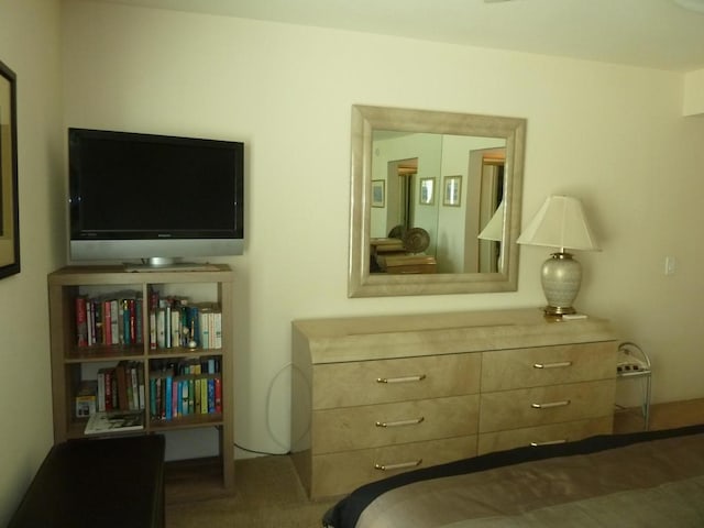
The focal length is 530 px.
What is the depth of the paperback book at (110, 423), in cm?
222.5
